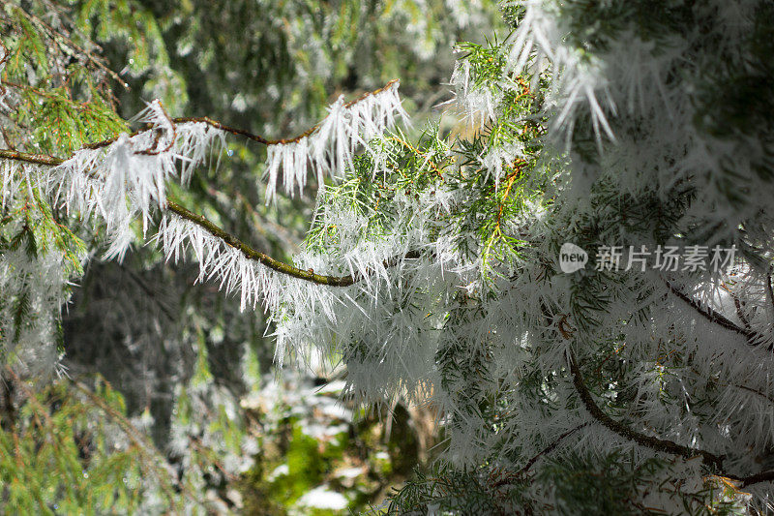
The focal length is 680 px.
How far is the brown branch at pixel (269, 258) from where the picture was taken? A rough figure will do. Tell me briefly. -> 468 mm.
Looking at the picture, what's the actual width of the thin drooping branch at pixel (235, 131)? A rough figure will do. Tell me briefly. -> About 4 mm, judging by the image.
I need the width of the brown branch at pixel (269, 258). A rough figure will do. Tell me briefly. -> 7 mm or so.
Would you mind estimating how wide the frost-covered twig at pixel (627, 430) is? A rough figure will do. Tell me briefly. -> 6 mm, roughly.
